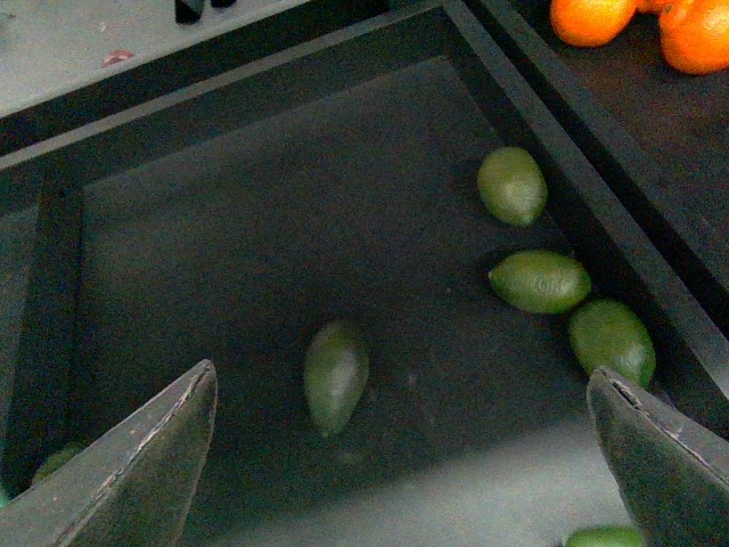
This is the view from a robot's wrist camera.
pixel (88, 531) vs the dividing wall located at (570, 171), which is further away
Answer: the dividing wall located at (570, 171)
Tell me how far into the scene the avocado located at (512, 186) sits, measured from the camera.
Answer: 43.2cm
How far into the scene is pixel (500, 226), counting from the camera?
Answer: 47.6cm
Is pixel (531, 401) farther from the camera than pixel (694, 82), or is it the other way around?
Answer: pixel (694, 82)
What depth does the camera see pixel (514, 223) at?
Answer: 45.4cm
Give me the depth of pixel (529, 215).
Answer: 43.5cm
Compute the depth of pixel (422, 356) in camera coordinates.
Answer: 42.3cm
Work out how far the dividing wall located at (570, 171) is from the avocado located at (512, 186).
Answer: 5.3cm
